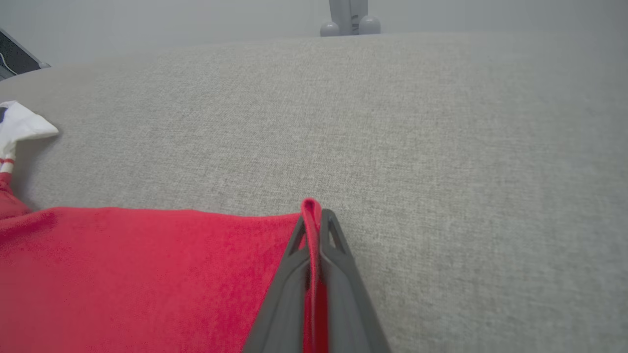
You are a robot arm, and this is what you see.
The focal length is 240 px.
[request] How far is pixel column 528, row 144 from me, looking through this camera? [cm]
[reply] It's roughly 11.5 cm from the lens.
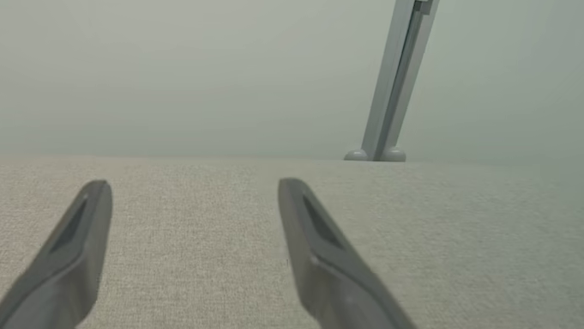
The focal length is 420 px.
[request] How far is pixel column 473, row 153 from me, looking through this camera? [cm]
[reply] It's roughly 83.3 cm from the lens.
